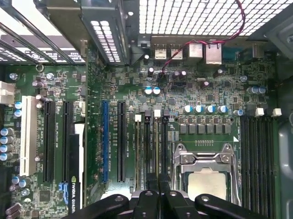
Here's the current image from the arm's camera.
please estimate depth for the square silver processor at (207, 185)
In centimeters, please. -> 20.2 centimeters.
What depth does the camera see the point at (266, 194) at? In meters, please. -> 0.209 meters.
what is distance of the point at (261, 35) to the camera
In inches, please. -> 7.0 inches.
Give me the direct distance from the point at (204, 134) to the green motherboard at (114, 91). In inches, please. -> 4.6 inches.
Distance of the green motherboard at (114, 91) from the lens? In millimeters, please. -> 212 millimeters.
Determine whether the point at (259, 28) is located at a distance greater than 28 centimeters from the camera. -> No.
